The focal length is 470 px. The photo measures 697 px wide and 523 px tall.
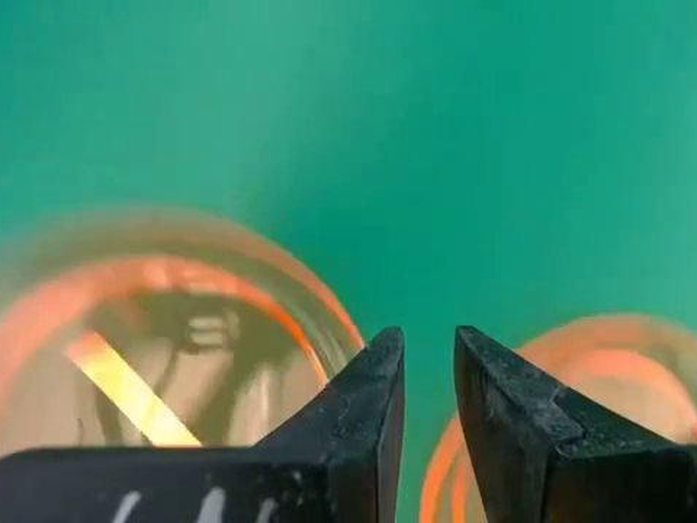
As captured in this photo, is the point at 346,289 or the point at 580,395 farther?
the point at 346,289

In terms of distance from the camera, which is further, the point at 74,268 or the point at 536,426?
the point at 74,268

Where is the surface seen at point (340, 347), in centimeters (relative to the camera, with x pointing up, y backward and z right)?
(-3.3, -17.8, -0.3)

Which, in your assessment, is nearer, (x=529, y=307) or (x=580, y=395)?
(x=580, y=395)

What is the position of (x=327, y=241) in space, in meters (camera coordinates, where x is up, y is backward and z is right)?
(0.007, -0.178, -0.007)

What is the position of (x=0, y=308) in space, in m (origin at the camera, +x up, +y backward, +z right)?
(-0.016, -0.163, -0.113)

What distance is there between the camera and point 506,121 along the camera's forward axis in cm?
18.6

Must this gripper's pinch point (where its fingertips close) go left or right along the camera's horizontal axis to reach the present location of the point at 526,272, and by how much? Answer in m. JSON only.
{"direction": "right", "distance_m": 0.054}

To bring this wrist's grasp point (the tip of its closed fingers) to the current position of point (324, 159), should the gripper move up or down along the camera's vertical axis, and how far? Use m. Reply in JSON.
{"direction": "up", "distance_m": 0.058}

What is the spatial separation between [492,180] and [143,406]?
0.156 metres

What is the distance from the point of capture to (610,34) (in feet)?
0.618

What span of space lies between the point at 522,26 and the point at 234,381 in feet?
0.584

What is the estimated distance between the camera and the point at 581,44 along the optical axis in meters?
0.188

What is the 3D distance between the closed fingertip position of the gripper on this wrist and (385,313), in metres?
0.074

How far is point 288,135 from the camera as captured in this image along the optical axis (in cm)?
17.4

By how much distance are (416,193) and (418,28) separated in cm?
6.3

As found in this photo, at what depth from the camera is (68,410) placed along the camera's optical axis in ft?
0.550

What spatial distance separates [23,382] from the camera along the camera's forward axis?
166mm

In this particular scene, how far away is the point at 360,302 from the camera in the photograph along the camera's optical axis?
0.593 feet

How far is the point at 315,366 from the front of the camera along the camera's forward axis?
17.8cm

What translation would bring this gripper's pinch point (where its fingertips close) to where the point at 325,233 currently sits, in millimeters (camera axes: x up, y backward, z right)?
(31, -70, -28)

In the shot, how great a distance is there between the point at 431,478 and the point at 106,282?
14.3cm

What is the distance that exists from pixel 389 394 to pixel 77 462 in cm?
4.3

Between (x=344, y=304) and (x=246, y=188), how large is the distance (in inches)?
2.20

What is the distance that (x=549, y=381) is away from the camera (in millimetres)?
71
